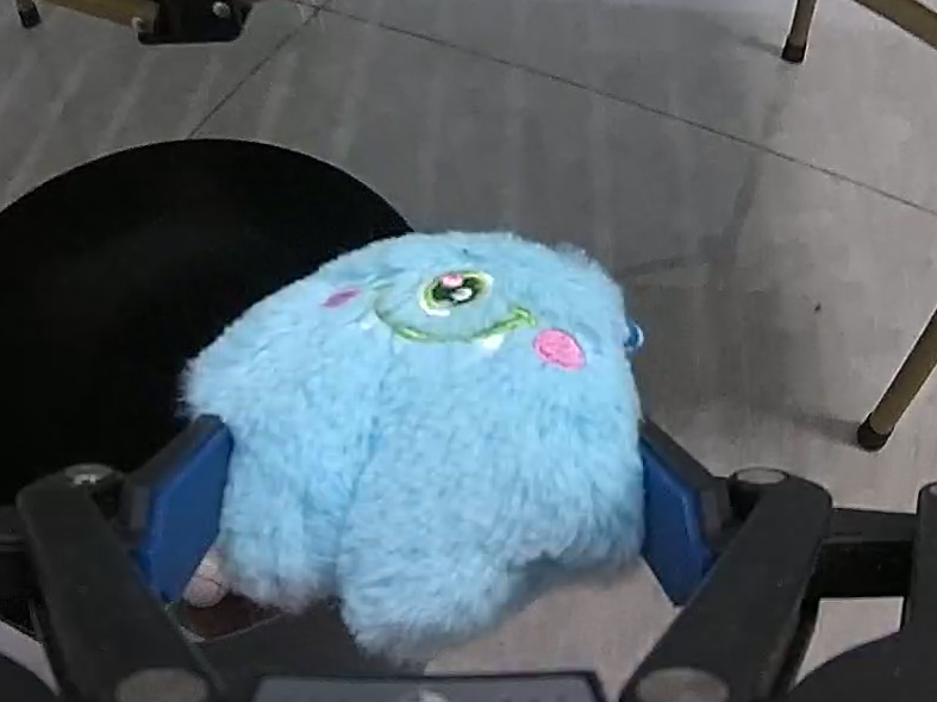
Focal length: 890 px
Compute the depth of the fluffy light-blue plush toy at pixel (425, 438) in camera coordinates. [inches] 4.8in
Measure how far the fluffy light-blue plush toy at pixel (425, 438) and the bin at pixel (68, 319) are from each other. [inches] 12.8in
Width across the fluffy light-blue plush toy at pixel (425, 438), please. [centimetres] 6.3cm
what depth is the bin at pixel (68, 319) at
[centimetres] 39.8cm
